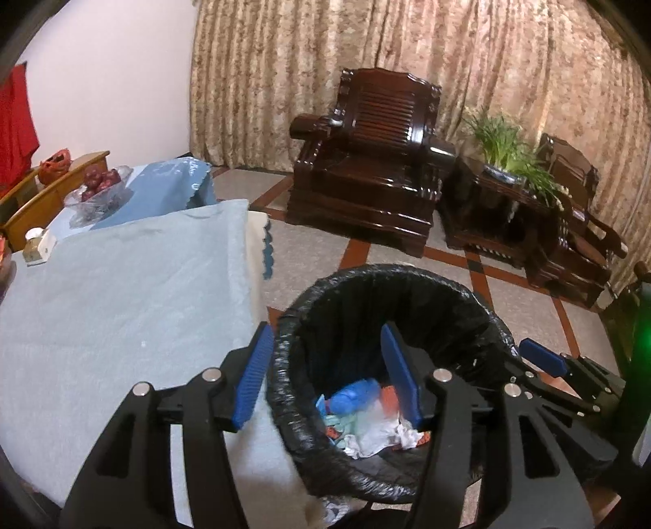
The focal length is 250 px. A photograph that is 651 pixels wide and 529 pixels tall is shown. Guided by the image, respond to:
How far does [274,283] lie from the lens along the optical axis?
107.5cm

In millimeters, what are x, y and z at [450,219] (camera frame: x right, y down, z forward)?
(801, -316, 1479)

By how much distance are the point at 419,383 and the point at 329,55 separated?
6.906 ft

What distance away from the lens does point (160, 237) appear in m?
0.421

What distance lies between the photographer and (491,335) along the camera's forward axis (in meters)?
0.305

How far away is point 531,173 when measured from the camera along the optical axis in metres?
1.071

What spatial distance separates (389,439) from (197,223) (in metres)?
0.546

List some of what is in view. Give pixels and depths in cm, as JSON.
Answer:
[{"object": "dark wooden armchair", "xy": [379, 158], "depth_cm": 155.1}]

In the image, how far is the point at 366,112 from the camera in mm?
1474

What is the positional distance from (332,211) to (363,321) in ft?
3.253

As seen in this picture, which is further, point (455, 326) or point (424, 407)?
point (455, 326)

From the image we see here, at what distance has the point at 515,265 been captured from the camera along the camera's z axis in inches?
54.16

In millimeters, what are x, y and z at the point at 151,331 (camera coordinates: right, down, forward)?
(-244, 89, 276)

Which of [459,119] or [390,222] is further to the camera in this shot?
[459,119]

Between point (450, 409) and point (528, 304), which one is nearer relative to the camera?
point (450, 409)

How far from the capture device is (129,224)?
433 mm

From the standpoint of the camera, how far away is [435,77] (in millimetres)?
1302

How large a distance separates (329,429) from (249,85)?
2366 millimetres
